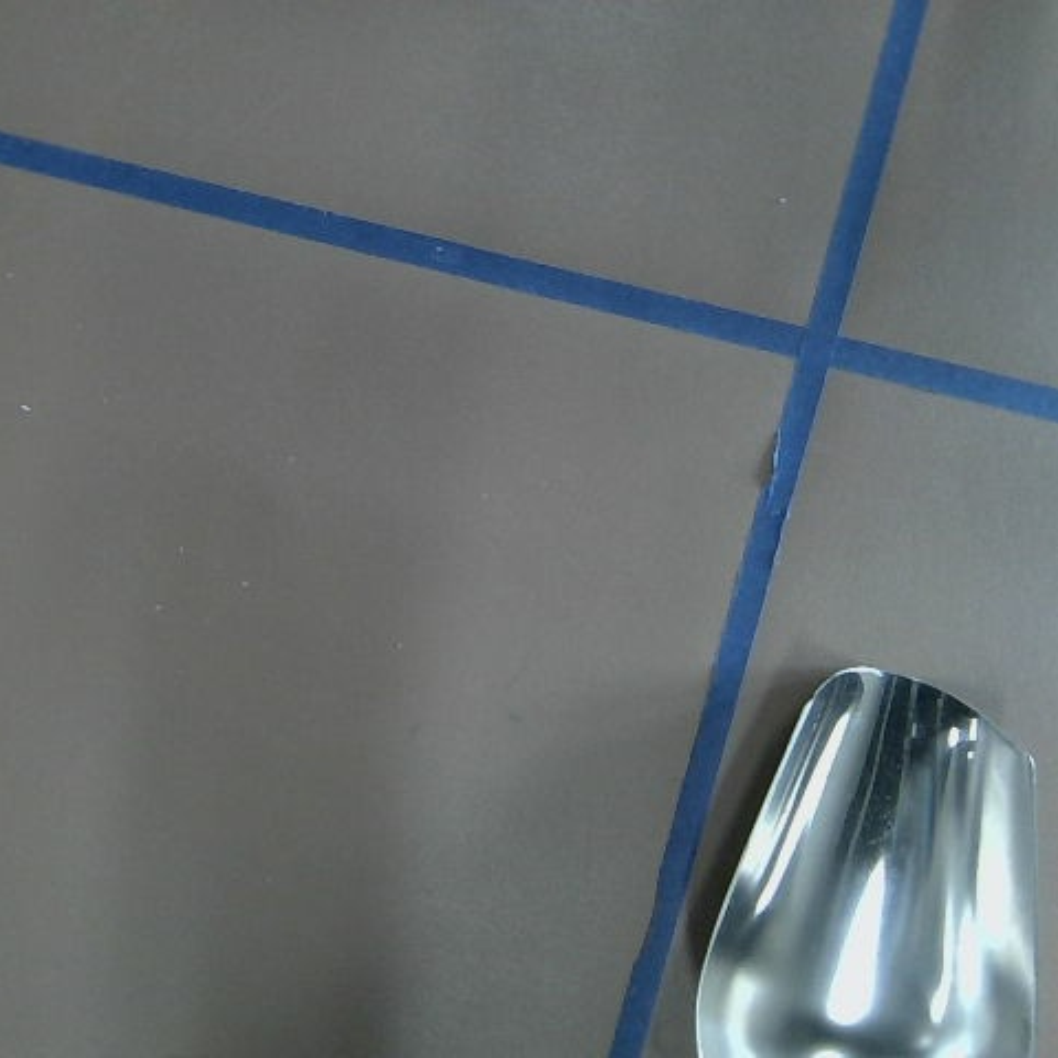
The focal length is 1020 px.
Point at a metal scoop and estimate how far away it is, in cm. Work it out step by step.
Position in the image: (869, 884)
Opposite edges: (737, 862), (1034, 862)
Apparent size = 1034 - 737 = 297 px
Actual size ~ 9.1 cm
Depth = focal length * actual size / apparent size = 1020 * 9.1 / 297 = 31.3 cm
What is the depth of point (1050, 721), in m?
0.324
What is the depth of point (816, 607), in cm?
32.5
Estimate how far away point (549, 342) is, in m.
0.324
